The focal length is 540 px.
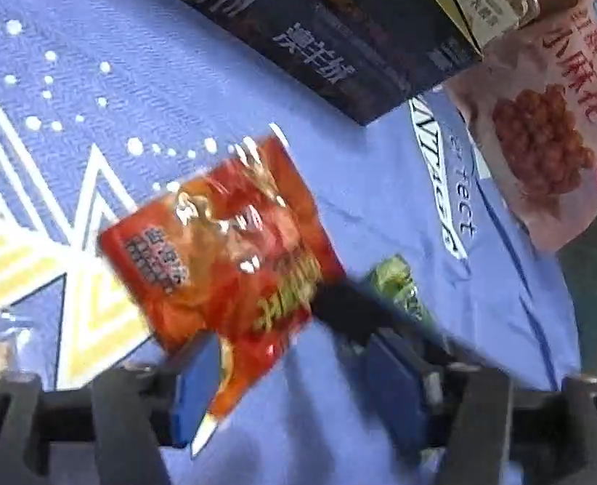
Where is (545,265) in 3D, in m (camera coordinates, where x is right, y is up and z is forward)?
(0.267, -0.027, 0.543)

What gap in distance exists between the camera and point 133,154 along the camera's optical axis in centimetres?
16.9

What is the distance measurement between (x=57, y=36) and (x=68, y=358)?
0.100 meters

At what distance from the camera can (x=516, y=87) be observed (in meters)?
0.467

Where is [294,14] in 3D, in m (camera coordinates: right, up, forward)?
(-0.002, 0.106, 0.238)

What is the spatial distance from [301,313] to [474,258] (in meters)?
0.220

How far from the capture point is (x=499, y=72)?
47.9cm

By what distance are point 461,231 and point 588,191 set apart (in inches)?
7.48

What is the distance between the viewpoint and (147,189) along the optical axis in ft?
0.556

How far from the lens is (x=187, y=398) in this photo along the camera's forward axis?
10.8cm

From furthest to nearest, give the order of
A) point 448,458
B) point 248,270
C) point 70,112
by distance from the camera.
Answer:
point 248,270 > point 70,112 > point 448,458

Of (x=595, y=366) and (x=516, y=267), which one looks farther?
(x=595, y=366)

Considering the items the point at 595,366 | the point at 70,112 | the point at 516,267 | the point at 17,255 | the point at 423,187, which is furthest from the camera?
the point at 595,366

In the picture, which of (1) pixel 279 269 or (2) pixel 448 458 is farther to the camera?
(1) pixel 279 269

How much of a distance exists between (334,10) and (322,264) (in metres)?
0.120

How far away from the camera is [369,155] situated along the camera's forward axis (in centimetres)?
31.3

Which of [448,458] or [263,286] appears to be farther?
[263,286]

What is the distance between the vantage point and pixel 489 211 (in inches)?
17.56

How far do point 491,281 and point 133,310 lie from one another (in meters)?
0.311

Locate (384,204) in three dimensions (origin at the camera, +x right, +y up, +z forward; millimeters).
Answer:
(48, 21, 298)

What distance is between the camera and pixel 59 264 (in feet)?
0.447

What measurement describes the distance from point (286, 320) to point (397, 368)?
0.255ft

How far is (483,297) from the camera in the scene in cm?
37.2
